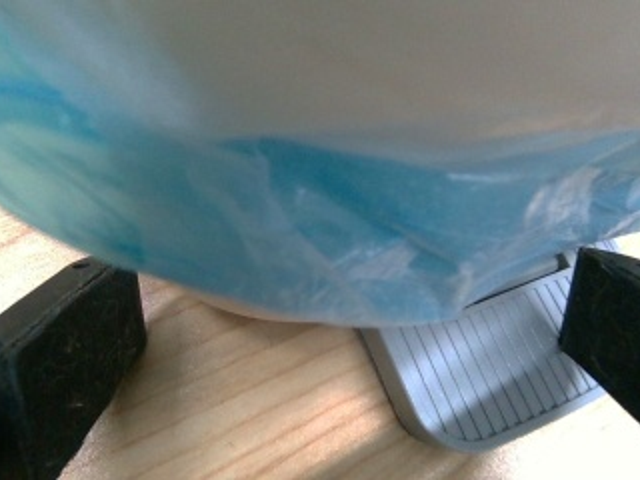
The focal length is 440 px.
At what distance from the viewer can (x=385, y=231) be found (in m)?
0.086

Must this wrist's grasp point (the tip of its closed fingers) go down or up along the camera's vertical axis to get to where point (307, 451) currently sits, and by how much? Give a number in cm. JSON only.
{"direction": "down", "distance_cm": 3.7}

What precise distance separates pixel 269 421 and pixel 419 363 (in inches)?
1.37

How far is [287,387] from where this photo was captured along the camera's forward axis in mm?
97

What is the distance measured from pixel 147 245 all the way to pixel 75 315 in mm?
20

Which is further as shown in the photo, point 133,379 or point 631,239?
point 631,239

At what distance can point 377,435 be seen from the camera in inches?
3.74

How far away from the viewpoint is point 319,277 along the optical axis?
0.269 feet

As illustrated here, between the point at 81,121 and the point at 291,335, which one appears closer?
the point at 81,121

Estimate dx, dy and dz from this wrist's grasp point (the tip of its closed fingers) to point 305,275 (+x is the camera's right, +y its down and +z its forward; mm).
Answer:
(-9, -1, -32)

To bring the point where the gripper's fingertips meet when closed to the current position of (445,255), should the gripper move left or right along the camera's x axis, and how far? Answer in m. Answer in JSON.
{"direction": "right", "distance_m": 0.019}

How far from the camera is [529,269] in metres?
0.097

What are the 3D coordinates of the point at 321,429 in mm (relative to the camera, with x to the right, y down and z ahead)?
(0, 41, 94)

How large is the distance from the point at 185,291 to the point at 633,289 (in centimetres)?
9.1

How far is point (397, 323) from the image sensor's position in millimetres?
85

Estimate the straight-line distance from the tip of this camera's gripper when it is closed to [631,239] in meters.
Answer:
0.078

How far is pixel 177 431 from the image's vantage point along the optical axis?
0.089 metres

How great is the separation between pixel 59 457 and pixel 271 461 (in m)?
0.042

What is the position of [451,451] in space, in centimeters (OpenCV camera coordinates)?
(2.8, 4.5, 9.3)

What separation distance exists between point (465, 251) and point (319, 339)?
3.9cm

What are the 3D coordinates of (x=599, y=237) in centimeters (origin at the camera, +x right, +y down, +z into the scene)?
(6.5, -0.1, 10.2)

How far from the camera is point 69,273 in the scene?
0.239ft

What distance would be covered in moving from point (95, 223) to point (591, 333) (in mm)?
96

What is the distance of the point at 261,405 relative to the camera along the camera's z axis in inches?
3.71

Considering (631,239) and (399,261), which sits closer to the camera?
(399,261)
